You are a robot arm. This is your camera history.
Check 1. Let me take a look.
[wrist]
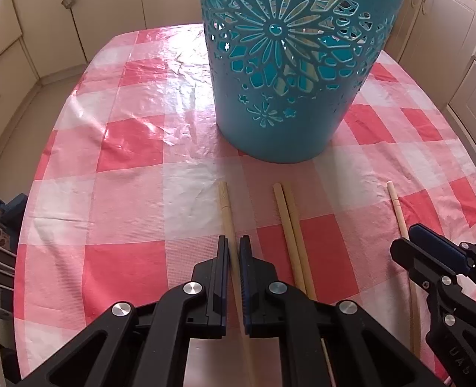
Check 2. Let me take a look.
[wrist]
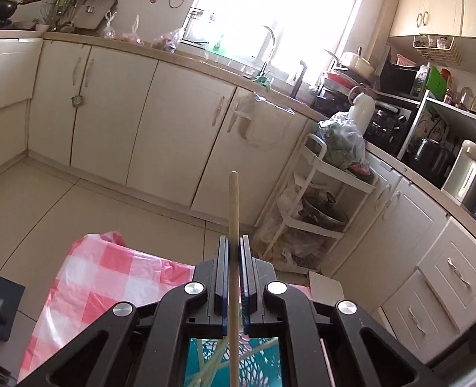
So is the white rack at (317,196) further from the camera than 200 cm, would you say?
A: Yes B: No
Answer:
B: No
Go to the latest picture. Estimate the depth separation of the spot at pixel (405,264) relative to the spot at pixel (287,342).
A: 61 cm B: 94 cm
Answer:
A: 61 cm
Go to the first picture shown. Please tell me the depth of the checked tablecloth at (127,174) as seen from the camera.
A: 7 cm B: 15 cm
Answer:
B: 15 cm
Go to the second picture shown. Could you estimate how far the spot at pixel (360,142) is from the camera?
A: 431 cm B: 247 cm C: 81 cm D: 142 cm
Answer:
C: 81 cm
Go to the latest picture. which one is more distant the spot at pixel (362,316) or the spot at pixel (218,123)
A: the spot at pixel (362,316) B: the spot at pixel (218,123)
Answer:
B: the spot at pixel (218,123)
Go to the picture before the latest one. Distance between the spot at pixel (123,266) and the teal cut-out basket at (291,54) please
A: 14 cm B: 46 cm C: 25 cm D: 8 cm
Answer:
A: 14 cm
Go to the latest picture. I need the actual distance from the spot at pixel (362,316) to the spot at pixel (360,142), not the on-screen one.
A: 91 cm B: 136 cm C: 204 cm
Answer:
A: 91 cm
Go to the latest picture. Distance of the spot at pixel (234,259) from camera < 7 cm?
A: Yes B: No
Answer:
B: No
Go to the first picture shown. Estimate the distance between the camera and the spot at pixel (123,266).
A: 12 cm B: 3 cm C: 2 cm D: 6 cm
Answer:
A: 12 cm
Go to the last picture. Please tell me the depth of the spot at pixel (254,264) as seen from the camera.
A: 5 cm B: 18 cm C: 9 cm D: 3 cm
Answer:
C: 9 cm
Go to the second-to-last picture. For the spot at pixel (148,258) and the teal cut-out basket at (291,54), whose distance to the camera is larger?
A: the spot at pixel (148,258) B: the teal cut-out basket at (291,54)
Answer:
A: the spot at pixel (148,258)
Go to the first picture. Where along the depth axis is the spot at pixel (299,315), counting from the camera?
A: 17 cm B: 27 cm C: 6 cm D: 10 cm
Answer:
C: 6 cm
